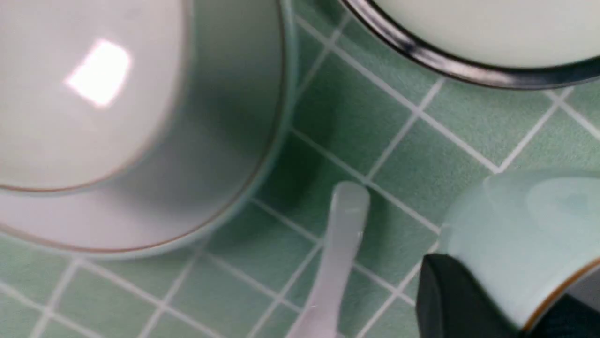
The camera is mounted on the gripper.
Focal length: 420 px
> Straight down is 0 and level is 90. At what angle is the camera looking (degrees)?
19
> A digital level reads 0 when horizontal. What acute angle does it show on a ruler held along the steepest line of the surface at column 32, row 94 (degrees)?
27
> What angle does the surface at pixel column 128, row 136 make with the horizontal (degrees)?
42
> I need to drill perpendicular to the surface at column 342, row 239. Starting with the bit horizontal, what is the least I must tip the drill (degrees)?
89
